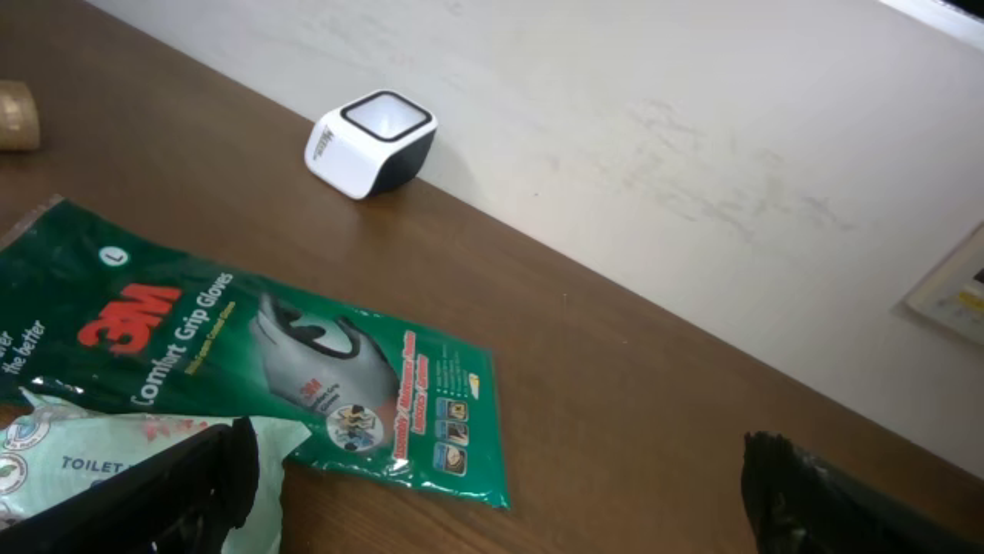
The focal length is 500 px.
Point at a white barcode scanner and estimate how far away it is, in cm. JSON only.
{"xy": [371, 139], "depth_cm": 50.8}
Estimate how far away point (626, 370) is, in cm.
47.1
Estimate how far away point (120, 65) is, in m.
0.56
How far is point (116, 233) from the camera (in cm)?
32.2
